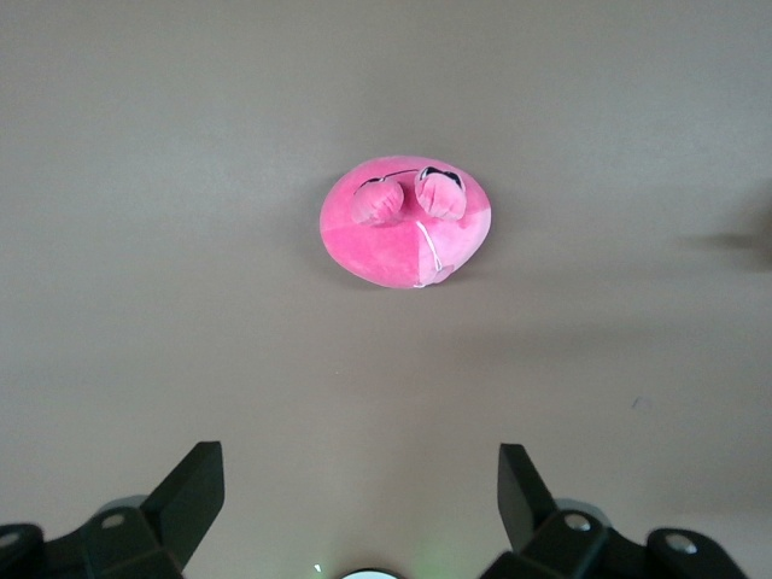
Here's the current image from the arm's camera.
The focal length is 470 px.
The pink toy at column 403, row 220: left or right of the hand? right
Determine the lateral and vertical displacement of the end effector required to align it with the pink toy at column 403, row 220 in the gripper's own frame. 0.023 m right, then 0.109 m up
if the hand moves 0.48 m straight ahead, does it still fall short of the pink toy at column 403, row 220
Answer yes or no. no
